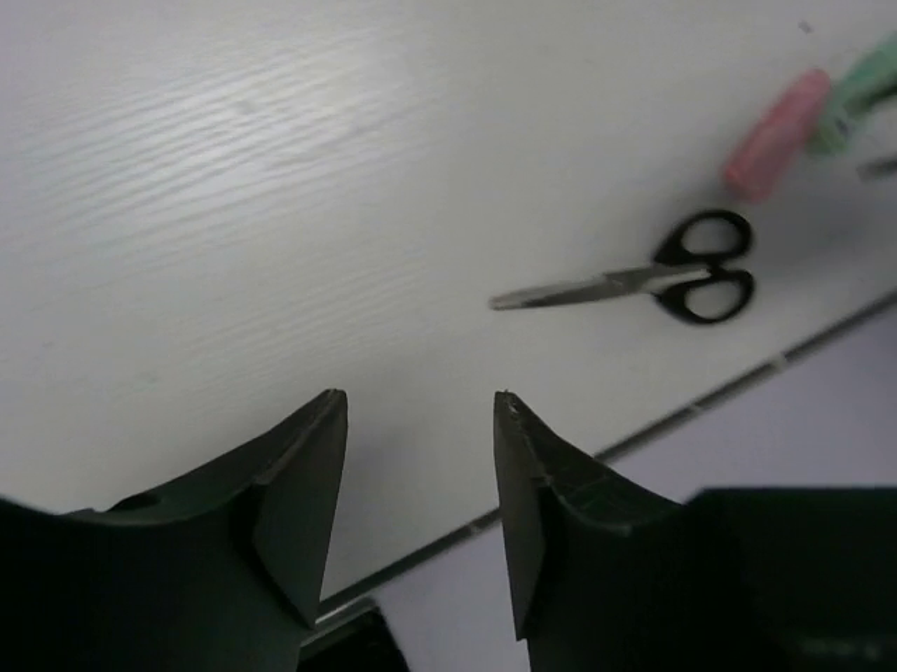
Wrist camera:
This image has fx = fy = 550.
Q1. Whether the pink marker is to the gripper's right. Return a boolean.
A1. true

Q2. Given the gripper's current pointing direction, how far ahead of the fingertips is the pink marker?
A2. approximately 19.9 centimetres

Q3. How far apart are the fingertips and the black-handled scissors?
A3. approximately 20.8 centimetres

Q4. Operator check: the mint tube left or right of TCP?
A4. right

